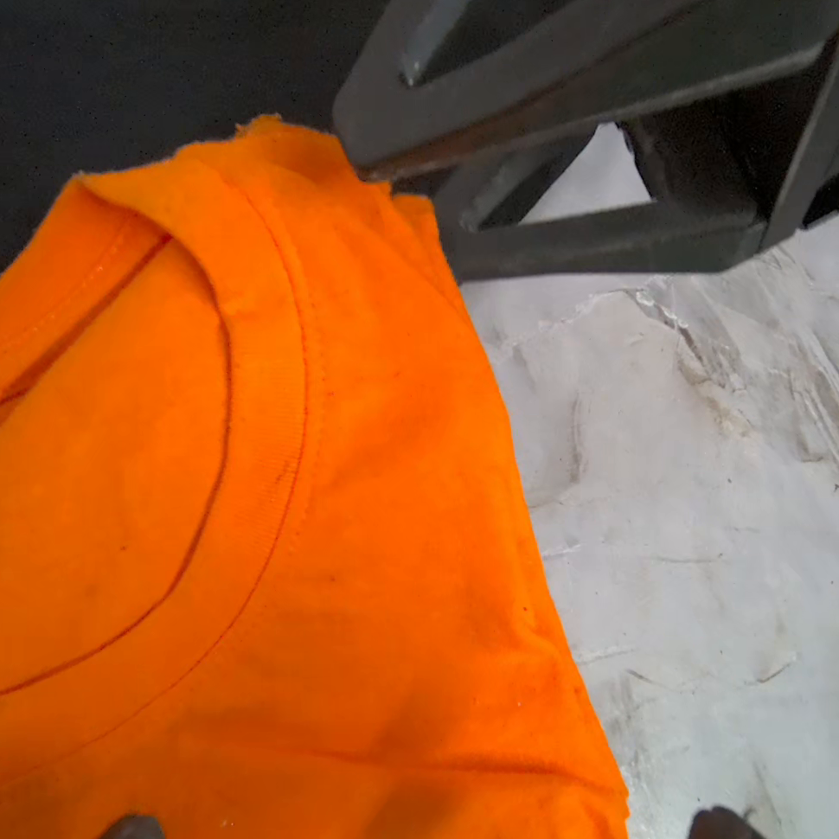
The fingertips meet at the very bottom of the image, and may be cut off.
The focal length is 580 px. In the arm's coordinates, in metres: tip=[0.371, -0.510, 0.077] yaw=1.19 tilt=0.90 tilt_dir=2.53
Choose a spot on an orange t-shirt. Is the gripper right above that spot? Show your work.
Orange t-shirt: pixel (174, 590)
Where the gripper would land: (395, 821)
Error right in the image ~ -0.049 m
Error up in the image ~ 0.042 m
Image right, in the arm's axes = (cos(yaw), sin(yaw)) = (cos(1.19), sin(1.19)) = (0.372, 0.928)
Image up, in the arm's axes = (-sin(yaw), cos(yaw)) = (-0.928, 0.372)
Move = error right * image right + error up * image up = -0.049 * (0.372, 0.928) + 0.042 * (-0.928, 0.372) = (-0.057, -0.030) m
Goal = tip + move = (0.371, -0.510) + (-0.057, -0.030) = (0.314, -0.540) m
Distance to move = sqrt((-0.057)**2 + (-0.030)**2) = 0.064 m
Lined up (within 0.02 m)? 0.064 >= 0.02, so no
